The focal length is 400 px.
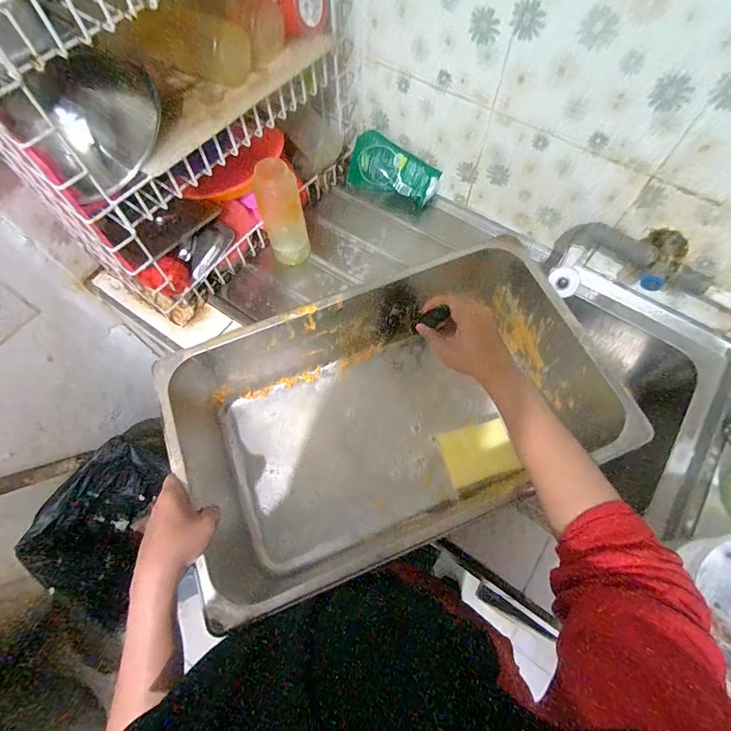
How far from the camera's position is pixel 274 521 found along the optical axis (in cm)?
57.1

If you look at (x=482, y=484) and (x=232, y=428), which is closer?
(x=482, y=484)

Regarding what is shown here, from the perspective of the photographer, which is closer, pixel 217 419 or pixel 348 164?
pixel 217 419

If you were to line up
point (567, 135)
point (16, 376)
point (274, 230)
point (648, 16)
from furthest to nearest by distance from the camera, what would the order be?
1. point (16, 376)
2. point (274, 230)
3. point (567, 135)
4. point (648, 16)

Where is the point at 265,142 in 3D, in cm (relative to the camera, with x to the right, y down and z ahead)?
(-17.3, -38.7, 70.2)

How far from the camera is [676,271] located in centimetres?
60.7

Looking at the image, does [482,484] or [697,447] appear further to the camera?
[697,447]

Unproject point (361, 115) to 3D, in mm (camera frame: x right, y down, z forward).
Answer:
(-8, -490, 794)

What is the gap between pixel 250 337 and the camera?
547 mm

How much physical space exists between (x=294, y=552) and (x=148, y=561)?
7.93 inches

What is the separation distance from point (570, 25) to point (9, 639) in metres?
1.67

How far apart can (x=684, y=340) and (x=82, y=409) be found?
1269mm

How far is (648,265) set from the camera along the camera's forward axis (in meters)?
0.61

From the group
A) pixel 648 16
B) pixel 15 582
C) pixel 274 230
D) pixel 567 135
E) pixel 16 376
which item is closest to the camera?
pixel 648 16

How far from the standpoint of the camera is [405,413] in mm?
629

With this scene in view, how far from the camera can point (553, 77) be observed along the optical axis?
547 millimetres

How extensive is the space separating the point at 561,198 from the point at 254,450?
0.65 meters

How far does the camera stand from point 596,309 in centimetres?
76.8

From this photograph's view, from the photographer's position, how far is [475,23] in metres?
0.55

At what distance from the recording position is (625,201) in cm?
62.1

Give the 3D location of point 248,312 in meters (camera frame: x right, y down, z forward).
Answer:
(-0.214, -0.096, 0.741)

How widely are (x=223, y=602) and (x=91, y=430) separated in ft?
2.64

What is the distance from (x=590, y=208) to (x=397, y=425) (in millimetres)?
475
